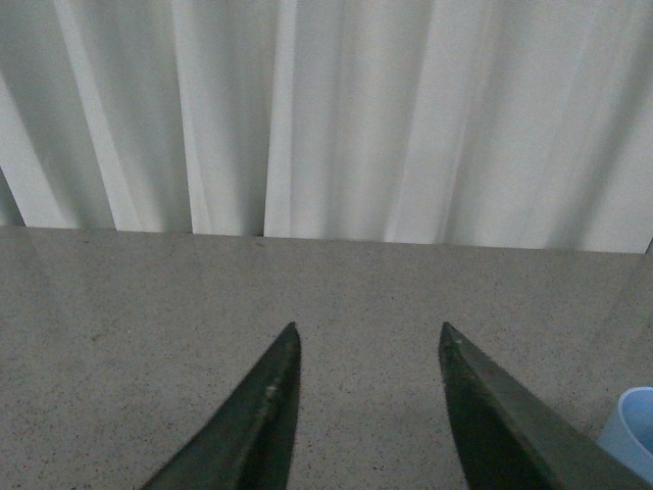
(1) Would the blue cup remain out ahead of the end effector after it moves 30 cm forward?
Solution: No.
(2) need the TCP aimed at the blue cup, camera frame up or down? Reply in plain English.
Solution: In the wrist camera image, pointing straight at the blue cup requires the gripper to move down.
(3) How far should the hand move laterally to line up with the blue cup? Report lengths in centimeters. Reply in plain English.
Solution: Relative to the jaws, the side-to-side position of the blue cup is 20.9 cm right.
